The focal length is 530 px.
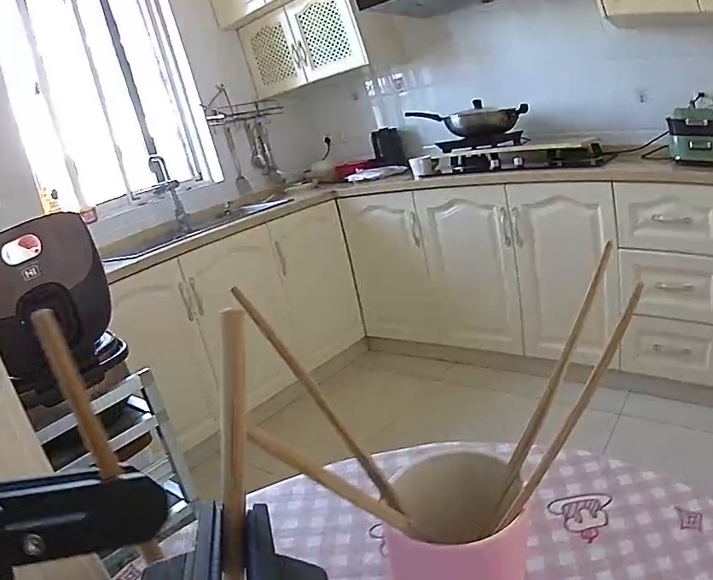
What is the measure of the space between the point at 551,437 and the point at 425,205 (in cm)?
98.3

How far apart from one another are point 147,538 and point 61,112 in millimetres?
2387

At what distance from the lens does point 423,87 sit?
242.7cm

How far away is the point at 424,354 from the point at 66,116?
1905 millimetres

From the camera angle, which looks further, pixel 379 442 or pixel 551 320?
pixel 551 320

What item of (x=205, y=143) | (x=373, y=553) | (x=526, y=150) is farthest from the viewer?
(x=205, y=143)

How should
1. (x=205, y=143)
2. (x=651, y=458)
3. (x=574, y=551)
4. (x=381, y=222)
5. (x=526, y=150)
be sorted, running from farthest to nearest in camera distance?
(x=205, y=143) > (x=381, y=222) > (x=526, y=150) > (x=651, y=458) > (x=574, y=551)

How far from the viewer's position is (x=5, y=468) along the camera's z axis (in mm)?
363

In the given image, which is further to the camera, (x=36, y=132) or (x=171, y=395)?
(x=36, y=132)

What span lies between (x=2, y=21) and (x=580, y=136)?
99.30 inches

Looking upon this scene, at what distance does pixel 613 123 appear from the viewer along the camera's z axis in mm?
1938

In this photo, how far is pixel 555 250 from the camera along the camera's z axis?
1783mm

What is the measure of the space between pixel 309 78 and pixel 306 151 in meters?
0.53

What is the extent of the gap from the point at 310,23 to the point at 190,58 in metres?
0.62

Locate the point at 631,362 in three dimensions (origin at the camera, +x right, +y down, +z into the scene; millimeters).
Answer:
(1014, 209, 1718)

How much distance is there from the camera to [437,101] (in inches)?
94.85

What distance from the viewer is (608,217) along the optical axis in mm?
1618

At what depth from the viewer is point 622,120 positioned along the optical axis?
1914 mm

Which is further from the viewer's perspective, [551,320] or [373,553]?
[551,320]

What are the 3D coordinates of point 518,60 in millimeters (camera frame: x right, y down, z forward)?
(749, -1011, 2092)

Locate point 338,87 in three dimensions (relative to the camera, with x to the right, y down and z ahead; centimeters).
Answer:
(-5.1, -110.2, 272.6)

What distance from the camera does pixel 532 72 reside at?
6.802 feet

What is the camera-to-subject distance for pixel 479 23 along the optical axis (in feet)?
6.98
